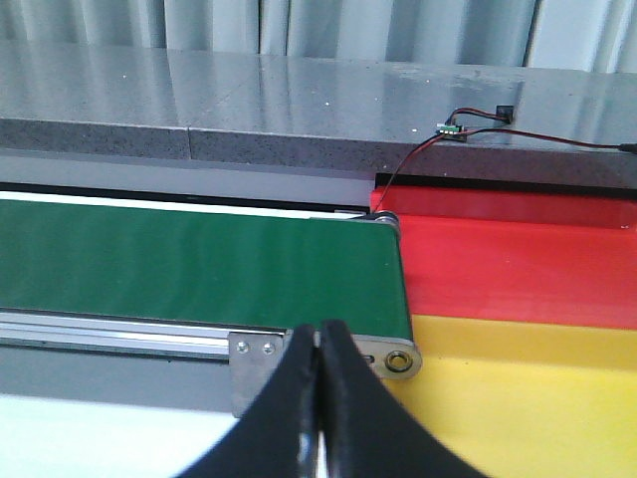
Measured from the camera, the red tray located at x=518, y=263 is 0.500 m away.
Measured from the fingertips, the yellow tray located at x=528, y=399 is 0.277 m away.
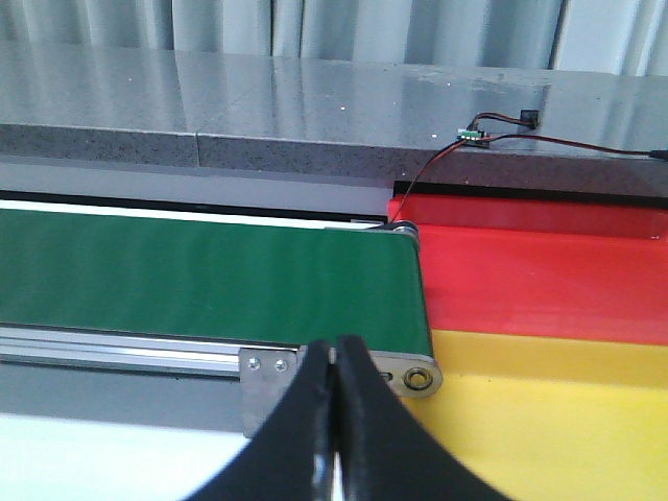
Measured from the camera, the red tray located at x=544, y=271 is 0.507 m away.
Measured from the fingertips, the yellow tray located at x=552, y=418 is 0.276 m away.
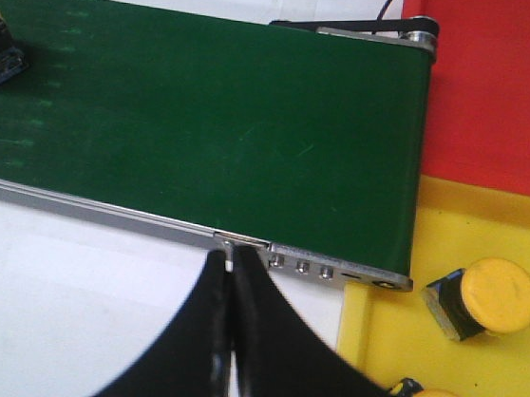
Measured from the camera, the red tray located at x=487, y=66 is 0.379 m away.
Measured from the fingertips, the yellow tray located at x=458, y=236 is 0.265 m away.
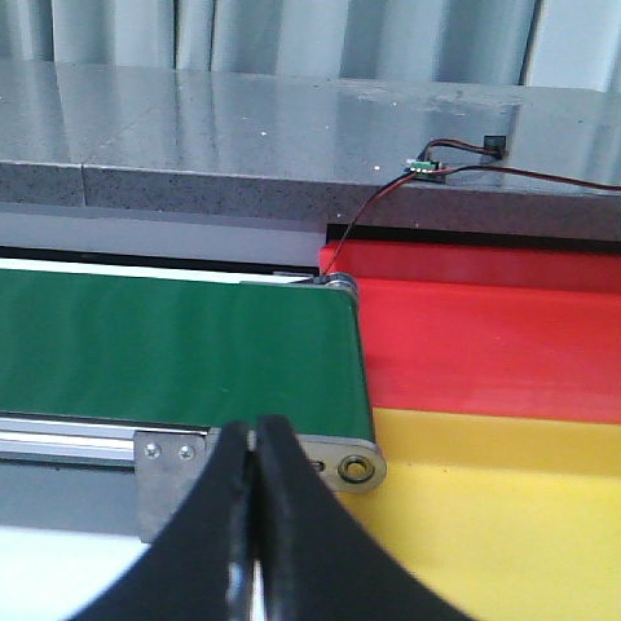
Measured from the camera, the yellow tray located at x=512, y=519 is 0.336 m away.
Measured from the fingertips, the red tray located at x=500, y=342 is 0.428 m away.
